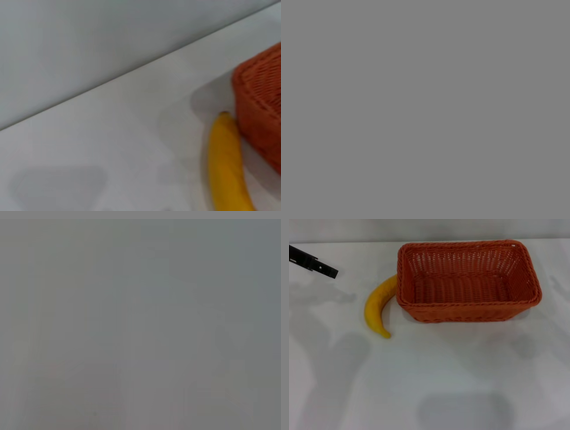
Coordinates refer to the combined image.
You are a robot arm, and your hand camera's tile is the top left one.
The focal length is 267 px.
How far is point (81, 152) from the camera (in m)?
0.342
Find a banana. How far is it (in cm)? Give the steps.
Location: (225, 167)
Endpoints: (207, 168), (242, 160)
Apparent size = sqrt((242 - 207)**2 + (168 - 160)**2) = 36 px
Physical size ~ 4.1 cm
Distance = focal length * physical size / apparent size = 267 * 4.1 / 36 = 30.4 cm
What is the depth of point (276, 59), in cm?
34.1
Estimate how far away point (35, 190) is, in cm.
31.4
